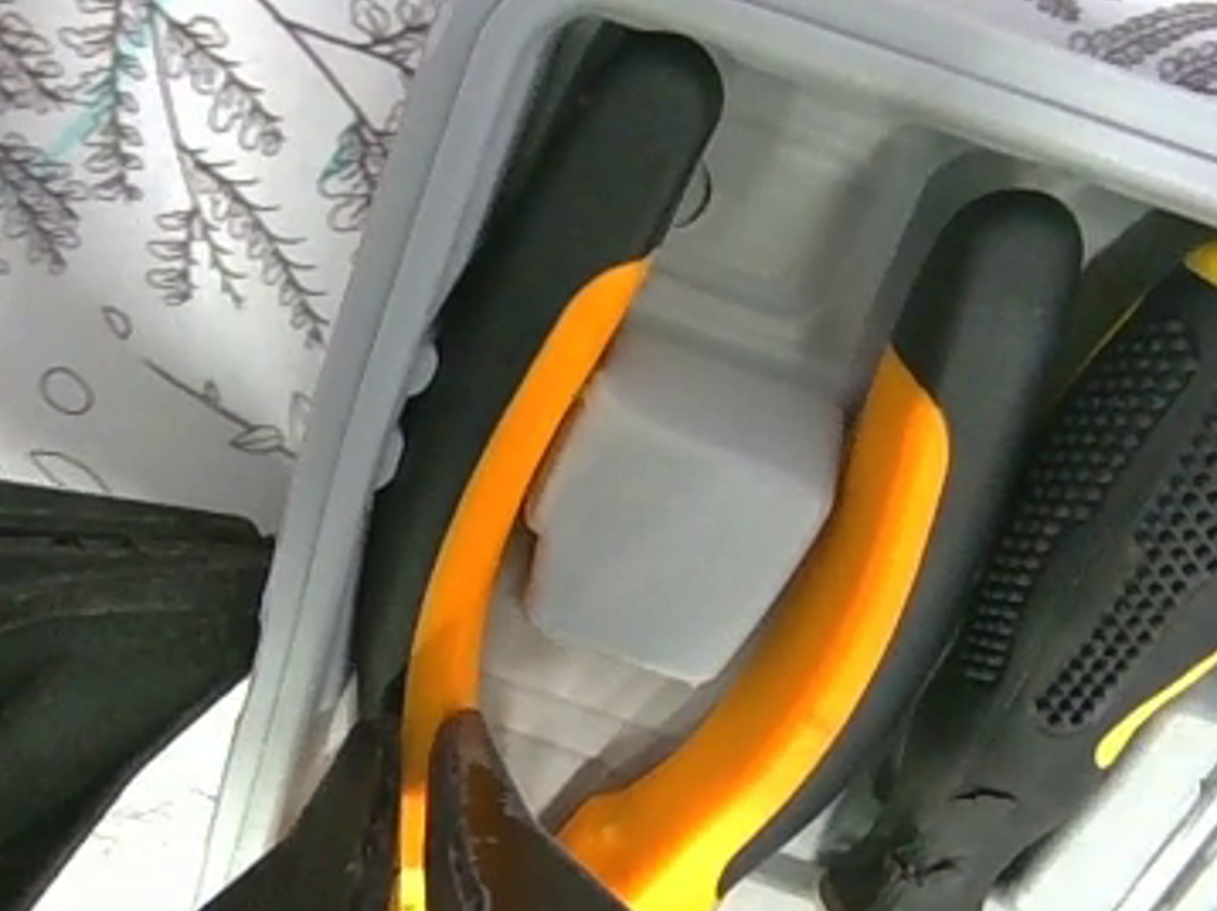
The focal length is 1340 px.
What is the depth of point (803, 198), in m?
0.133
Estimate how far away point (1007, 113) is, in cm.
11.2
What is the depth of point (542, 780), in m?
0.168
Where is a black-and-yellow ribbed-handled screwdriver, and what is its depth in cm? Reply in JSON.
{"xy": [1184, 467], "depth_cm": 12.3}
